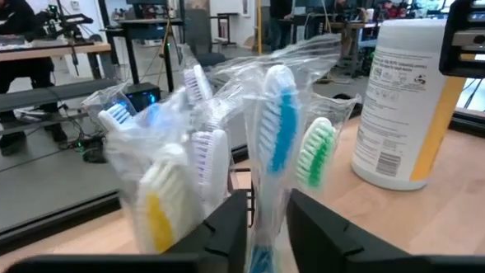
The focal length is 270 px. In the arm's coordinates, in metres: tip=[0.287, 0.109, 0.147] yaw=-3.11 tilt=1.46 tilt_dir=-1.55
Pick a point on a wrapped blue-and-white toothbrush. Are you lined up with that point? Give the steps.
Wrapped blue-and-white toothbrush: pixel (278, 124)
Spot straight below the gripper: (264, 197)
Offset right in the image ≈ 0.004 m
Offset up in the image ≈ 0.008 m
Image right, in the arm's axes = (cos(yaw), sin(yaw)) = (cos(-3.11), sin(-3.11)) = (-1.000, -0.032)
Image up, in the arm's axes = (-sin(yaw), cos(yaw)) = (0.032, -1.000)
Move = offset right · image right + offset up · image up = 0.004 · (-1.000, -0.032) + 0.008 · (0.032, -1.000) = (-0.004, -0.008) m
New position = tip + move = (0.287, 0.109) + (-0.004, -0.008) = (0.283, 0.101) m
Distance to move = √((-0.004)² + (-0.008)²) = 0.009 m
Lined up (within 0.02 m)? 0.009 < 0.02, so yes
